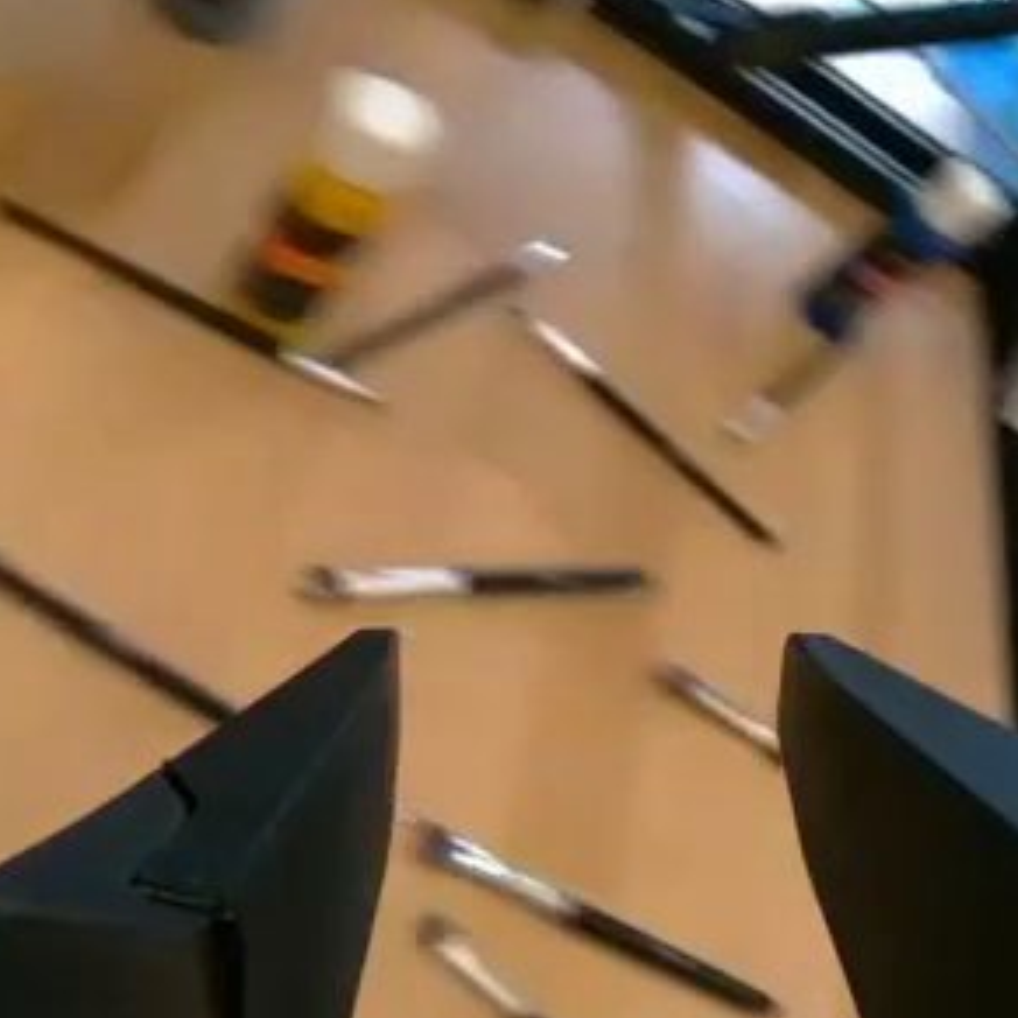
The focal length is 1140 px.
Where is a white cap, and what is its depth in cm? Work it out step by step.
Pixel: (383, 127)
Opposite edges: (328, 113), (431, 158)
Apparent size = sqrt((431 - 328)**2 + (158 - 113)**2) = 112 px
True size ~ 3.2 cm
Depth = focal length * true size / apparent size = 1140 * 3.2 / 112 = 32.6 cm
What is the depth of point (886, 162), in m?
0.650
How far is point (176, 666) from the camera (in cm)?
32.1
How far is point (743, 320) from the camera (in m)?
0.538
